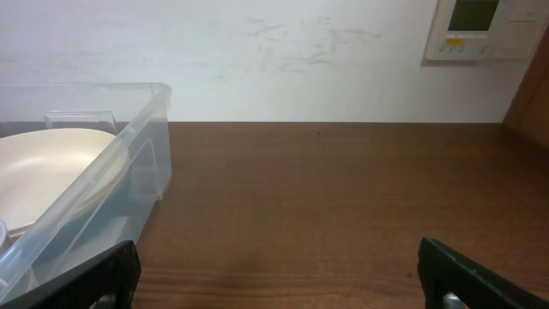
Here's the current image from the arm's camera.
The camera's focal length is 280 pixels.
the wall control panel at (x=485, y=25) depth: 54.5cm.
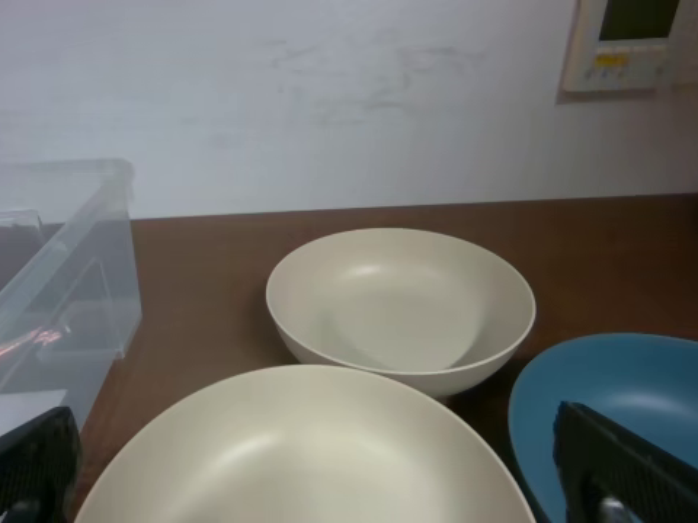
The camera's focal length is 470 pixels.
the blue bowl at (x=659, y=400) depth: 32.7cm.
